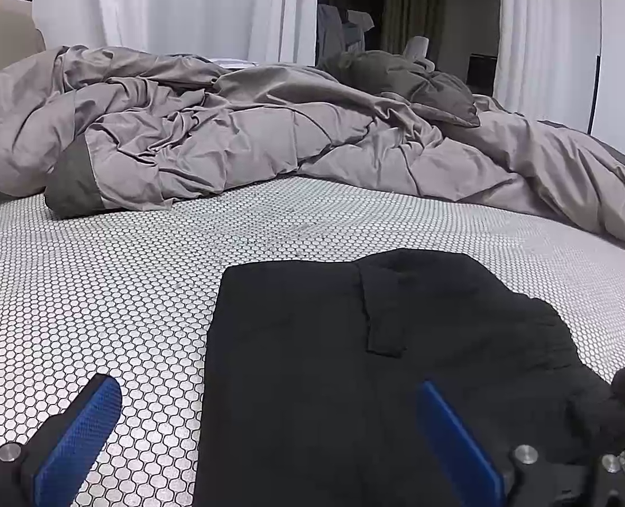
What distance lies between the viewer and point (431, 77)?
0.85 m

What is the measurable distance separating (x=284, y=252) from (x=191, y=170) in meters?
0.26

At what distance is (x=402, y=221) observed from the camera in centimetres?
59.7

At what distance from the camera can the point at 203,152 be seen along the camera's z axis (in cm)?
60.5

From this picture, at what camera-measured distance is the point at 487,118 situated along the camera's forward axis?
0.74 meters

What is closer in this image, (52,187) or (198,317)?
(198,317)

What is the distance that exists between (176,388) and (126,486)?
0.09 m

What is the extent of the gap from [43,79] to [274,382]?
0.81 meters

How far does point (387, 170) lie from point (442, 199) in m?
0.14

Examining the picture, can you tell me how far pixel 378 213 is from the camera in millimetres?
615

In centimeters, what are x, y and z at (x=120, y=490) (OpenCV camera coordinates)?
(-11.2, 14.3, 15.2)

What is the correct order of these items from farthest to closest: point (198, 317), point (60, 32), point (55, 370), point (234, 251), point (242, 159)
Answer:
point (60, 32) → point (242, 159) → point (234, 251) → point (198, 317) → point (55, 370)

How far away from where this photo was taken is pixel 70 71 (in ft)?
1.87

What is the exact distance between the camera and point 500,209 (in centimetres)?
71.7

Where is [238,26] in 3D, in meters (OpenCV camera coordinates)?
(-0.307, -1.071, 1.370)

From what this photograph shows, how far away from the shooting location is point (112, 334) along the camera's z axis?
0.909 ft

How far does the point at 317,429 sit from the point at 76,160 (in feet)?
1.92

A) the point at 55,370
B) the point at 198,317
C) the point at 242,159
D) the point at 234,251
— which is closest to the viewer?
the point at 55,370

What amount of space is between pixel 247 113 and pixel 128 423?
0.65 metres

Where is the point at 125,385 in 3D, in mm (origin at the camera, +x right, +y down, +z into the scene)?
(-142, 101, 228)

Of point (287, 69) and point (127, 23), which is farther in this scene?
point (127, 23)

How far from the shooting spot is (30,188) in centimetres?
54.8

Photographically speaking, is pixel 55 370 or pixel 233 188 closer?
pixel 55 370
